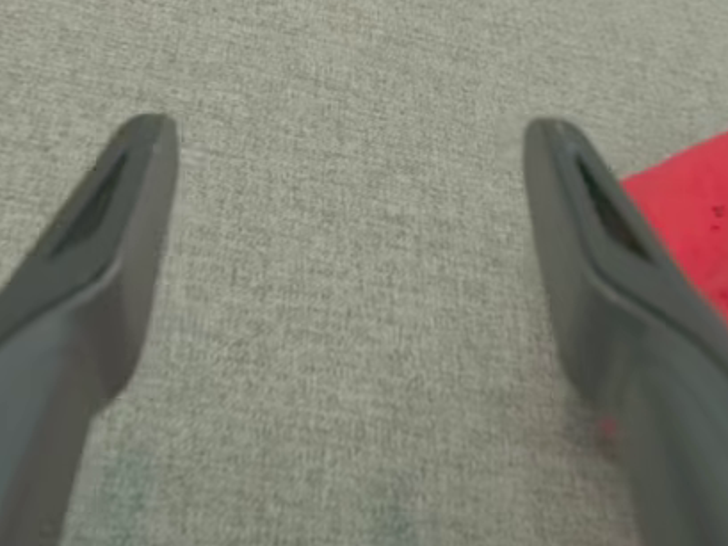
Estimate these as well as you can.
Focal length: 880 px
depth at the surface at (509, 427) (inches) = 7.1
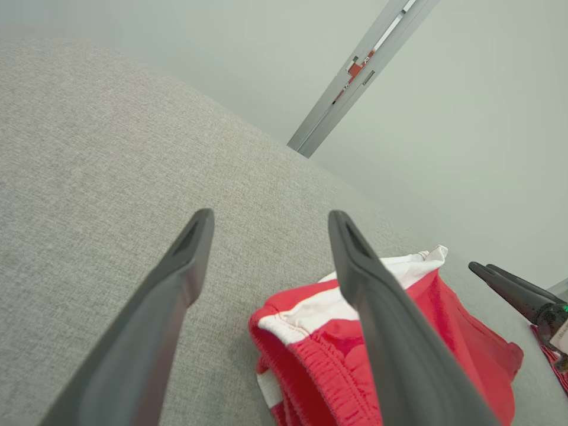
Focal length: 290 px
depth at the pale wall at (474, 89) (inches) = 25.7
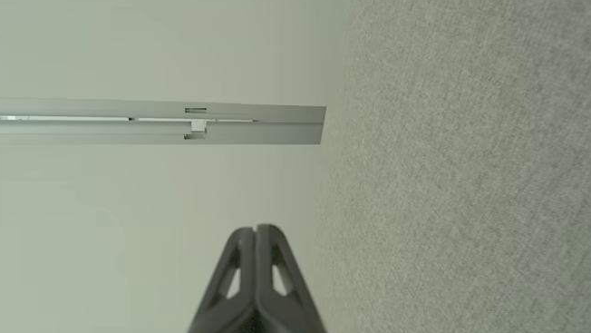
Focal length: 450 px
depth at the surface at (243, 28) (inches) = 27.0
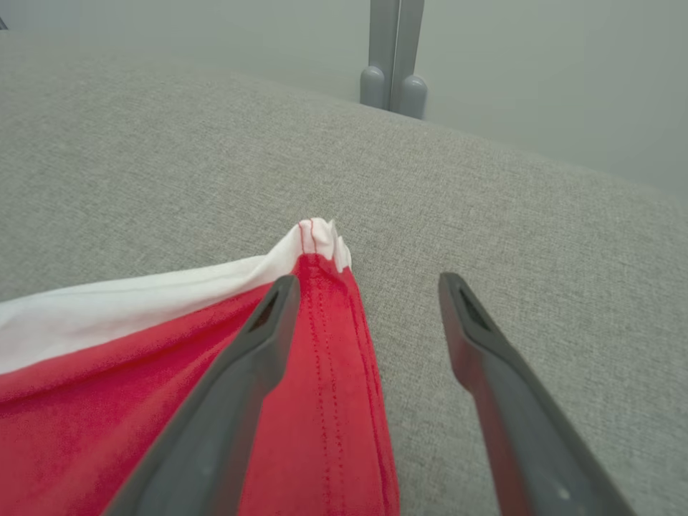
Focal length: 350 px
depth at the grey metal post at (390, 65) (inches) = 20.5
